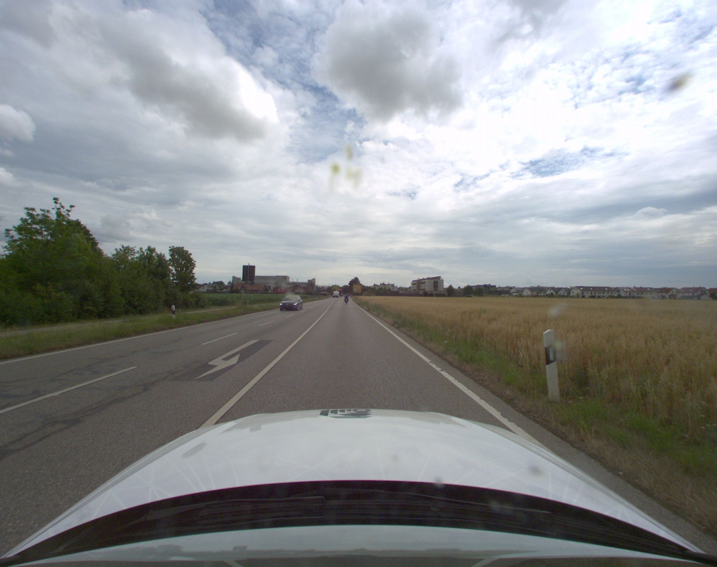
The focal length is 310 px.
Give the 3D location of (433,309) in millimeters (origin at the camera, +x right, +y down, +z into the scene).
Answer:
(4086, 1451, 17600)

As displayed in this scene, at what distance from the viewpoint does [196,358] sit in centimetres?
737

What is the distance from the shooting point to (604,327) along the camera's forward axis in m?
6.86

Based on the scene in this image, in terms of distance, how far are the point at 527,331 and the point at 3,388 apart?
34.9ft

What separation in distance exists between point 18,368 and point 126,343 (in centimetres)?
355

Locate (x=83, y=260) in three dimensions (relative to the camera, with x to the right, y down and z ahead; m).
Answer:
(-17.57, -1.47, 19.00)

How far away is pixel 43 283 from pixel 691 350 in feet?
87.0

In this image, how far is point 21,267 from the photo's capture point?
19.6 meters

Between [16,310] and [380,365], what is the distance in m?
18.5

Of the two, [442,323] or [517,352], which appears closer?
[517,352]

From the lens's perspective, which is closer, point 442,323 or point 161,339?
point 161,339

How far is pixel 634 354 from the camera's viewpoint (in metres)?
5.04

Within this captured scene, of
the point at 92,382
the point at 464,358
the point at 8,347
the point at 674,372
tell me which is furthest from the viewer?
the point at 8,347

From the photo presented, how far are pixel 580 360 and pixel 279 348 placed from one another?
23.3 feet

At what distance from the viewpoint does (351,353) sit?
8302 mm

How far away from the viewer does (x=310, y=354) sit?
26.0ft

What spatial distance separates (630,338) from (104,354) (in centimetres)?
1190

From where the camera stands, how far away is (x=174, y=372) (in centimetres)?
599

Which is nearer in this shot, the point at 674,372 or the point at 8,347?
the point at 674,372

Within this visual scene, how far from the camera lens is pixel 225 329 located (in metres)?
14.1

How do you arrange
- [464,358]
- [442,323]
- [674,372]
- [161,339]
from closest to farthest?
[674,372] → [464,358] → [161,339] → [442,323]

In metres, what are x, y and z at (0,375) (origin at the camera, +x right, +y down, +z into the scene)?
(-7.05, 1.79, 5.72)

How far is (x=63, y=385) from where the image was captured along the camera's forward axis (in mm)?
5144
